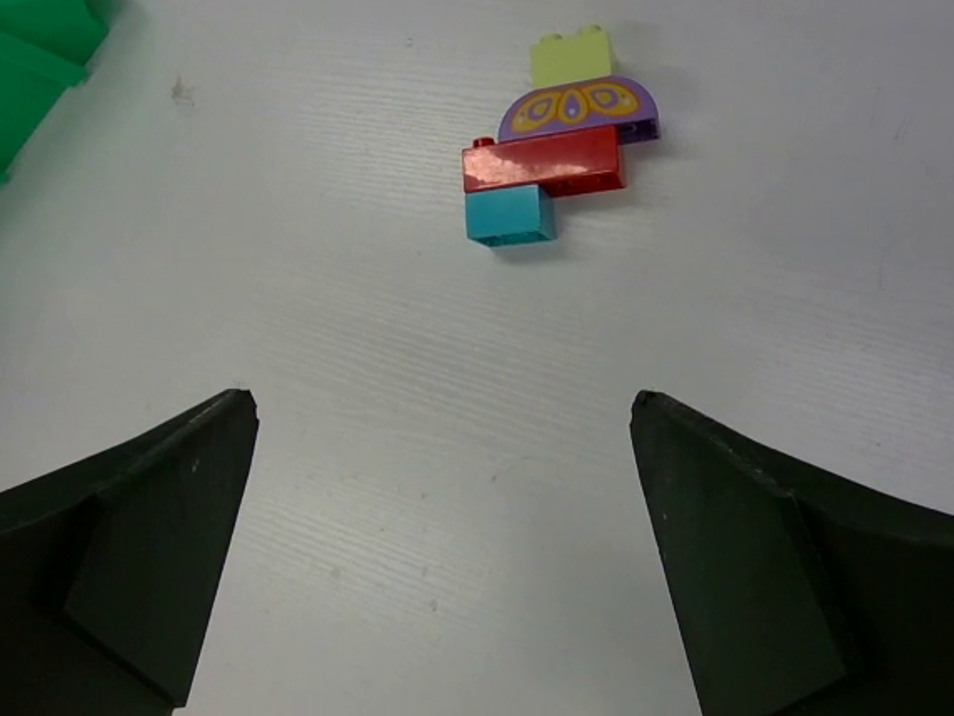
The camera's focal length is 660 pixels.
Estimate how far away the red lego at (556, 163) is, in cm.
26.5
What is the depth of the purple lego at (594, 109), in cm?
25.9
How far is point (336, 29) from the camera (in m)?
0.335
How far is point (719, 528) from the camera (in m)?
0.101
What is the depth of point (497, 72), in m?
0.304
